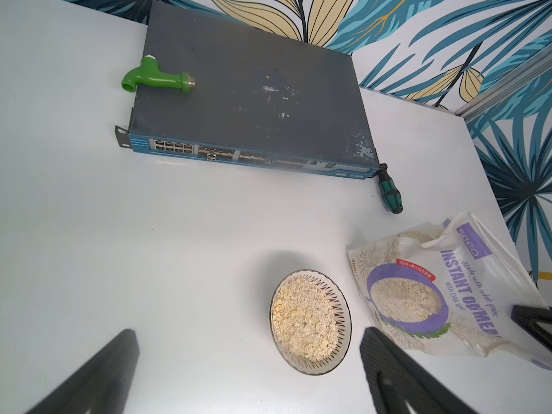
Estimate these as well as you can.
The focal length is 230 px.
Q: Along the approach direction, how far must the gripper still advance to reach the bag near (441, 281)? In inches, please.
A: Roughly 6 in ahead of the tips.
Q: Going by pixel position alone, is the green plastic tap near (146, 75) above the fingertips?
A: Yes.
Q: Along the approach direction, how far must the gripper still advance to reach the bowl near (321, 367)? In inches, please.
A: Roughly 4 in ahead of the tips.
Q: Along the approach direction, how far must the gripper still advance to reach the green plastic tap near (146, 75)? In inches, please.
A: Roughly 13 in ahead of the tips.
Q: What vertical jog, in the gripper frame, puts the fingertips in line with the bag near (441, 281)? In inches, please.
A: The gripper's vertical error to the bag near (441, 281), expressed in its own frame, is 4 in down.
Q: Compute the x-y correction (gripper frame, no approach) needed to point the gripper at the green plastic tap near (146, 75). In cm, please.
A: In the gripper's own frame, pointing the fingers straight at the green plastic tap near (146, 75) calls for a shift of 15 cm to the left and 10 cm up.
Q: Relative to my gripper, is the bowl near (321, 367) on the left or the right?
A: Right, no doubt.
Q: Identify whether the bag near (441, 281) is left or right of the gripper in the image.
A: Right for the bag near (441, 281).
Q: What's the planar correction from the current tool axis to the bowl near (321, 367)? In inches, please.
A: To line the gripper up with the bowl near (321, 367) in its own frame, it should move 4 in to the right and 8 in down.
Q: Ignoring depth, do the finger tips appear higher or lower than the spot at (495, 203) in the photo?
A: The finger tips are lower in the photo.
